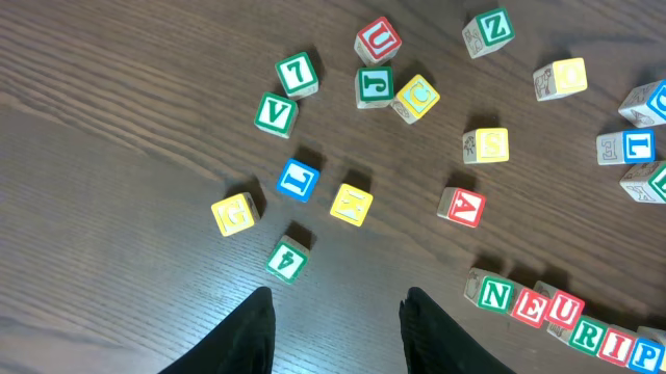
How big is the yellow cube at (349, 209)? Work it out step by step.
Real size ≈ 3.0 cm
Edges: (344, 221), (358, 189)
Size in pixels = √((358 - 344)² + (221 - 189)²) = 35 px
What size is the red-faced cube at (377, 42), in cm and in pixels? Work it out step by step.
Real size ≈ 3.8 cm
Edges: (359, 56), (395, 31)
Size in pixels = √((395 - 359)² + (56 - 31)²) = 44 px
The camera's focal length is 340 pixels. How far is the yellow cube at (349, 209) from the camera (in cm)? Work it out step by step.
Depth = focal length · real size / size in pixels = 340 · 3.0 / 35 = 29.1 cm
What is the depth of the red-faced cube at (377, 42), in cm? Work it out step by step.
Depth = focal length · real size / size in pixels = 340 · 3.8 / 44 = 29.4 cm
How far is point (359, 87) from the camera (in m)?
0.301
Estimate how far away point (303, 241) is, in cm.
32.8
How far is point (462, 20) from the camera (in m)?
0.333
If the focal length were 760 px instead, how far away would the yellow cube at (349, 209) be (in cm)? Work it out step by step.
Depth = focal length · real size / size in pixels = 760 · 3.0 / 35 = 65.1 cm
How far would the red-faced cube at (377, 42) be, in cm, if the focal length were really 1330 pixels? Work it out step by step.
Depth = focal length · real size / size in pixels = 1330 · 3.8 / 44 = 114.9 cm
